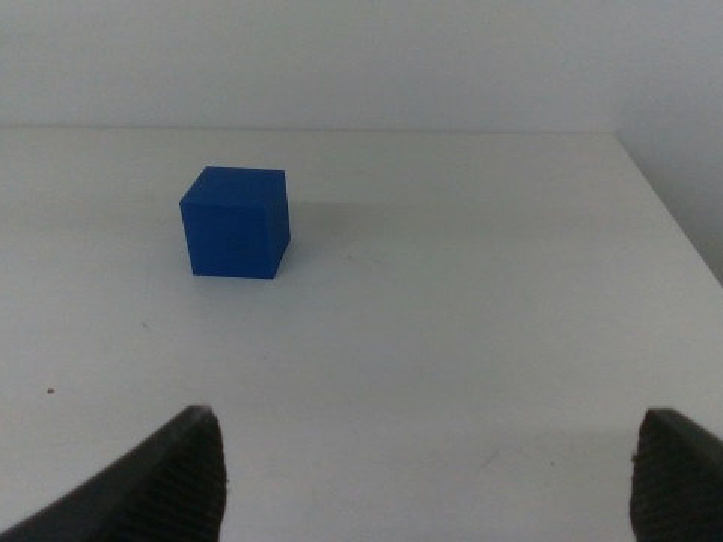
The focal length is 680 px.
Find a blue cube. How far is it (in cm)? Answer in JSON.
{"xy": [234, 204], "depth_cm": 39.9}
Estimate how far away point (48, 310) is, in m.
0.40
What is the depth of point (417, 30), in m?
0.59
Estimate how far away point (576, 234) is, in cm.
48.7
